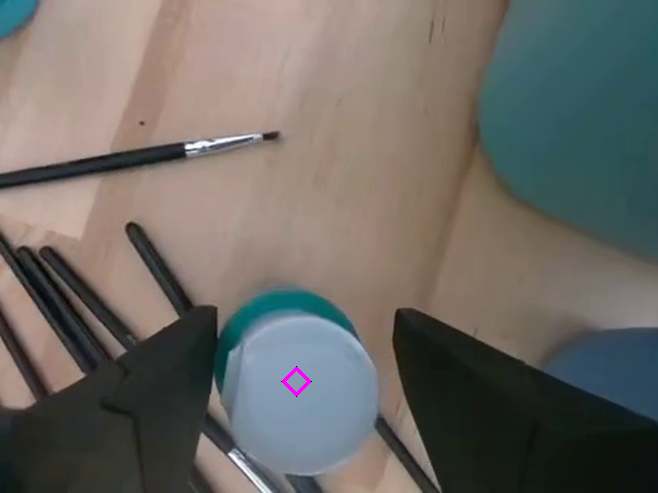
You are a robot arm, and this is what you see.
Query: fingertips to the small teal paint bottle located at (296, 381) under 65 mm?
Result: Yes
